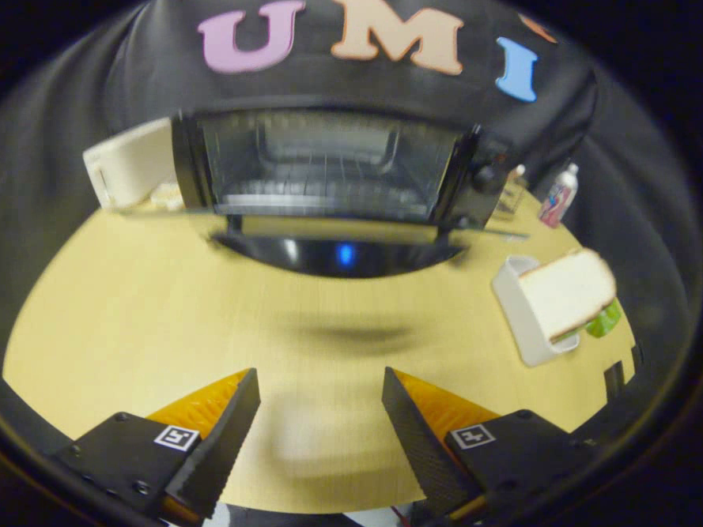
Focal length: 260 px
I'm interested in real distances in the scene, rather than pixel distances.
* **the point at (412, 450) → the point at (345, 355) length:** 13.0 centimeters
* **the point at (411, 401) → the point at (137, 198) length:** 49.3 centimeters
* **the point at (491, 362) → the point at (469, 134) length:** 24.5 centimeters
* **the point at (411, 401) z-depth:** 10.2 centimeters
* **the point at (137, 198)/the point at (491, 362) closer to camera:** The point at (491, 362)
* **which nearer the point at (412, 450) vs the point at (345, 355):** The point at (412, 450)
